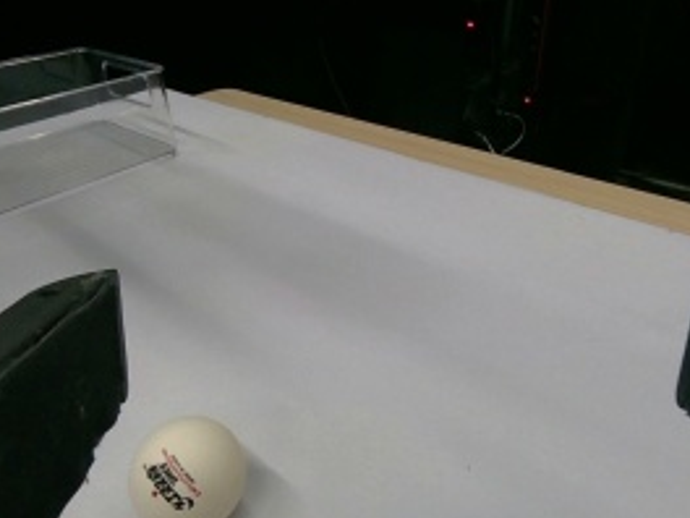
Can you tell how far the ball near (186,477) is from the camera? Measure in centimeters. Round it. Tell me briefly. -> The ball near (186,477) appears at a camera distance of 19 centimeters.
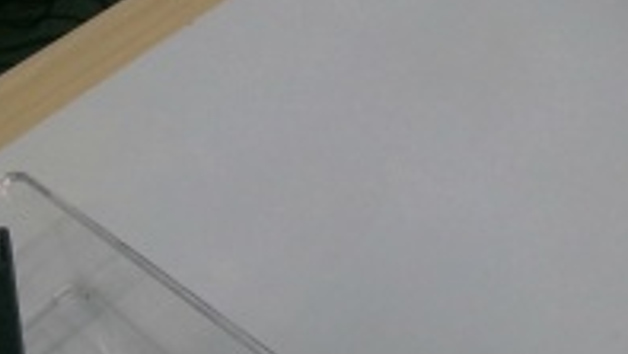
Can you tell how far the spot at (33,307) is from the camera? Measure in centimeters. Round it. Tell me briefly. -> The spot at (33,307) appears at a camera distance of 34 centimeters.
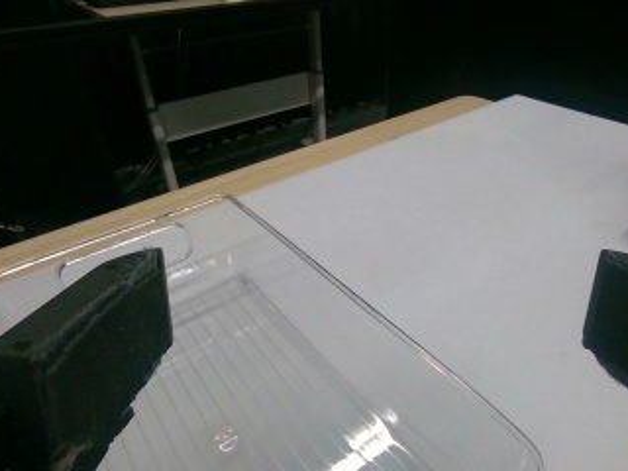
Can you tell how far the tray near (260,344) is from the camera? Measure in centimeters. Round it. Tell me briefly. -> The tray near (260,344) appears at a camera distance of 31 centimeters.
